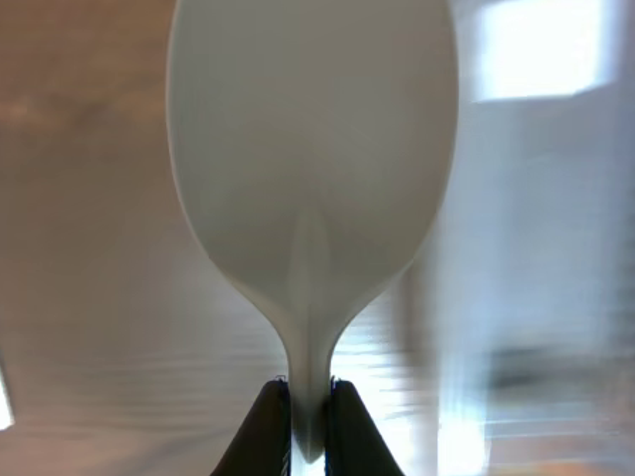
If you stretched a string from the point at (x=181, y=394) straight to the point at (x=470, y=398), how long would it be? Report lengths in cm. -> about 16.9cm
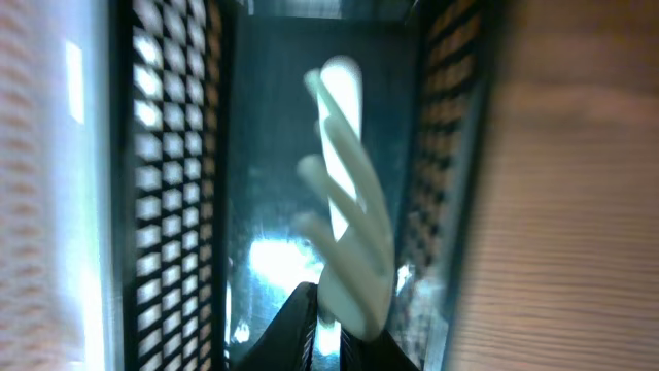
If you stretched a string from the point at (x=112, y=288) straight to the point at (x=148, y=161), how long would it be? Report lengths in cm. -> about 4.9cm
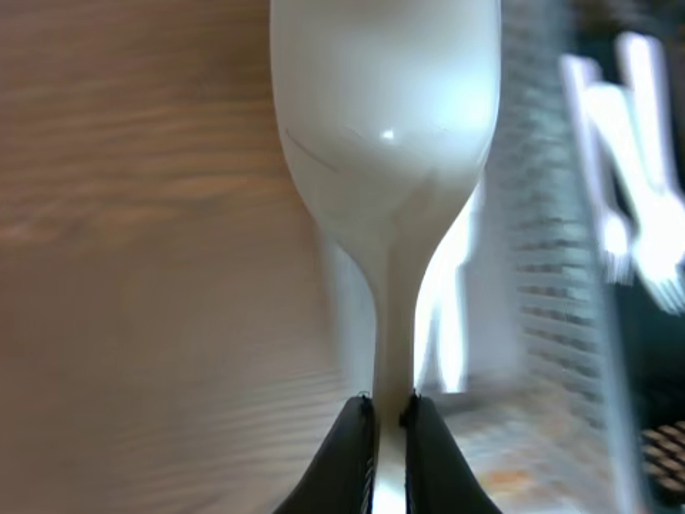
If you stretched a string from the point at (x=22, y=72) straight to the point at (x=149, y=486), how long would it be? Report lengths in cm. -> about 27.1cm
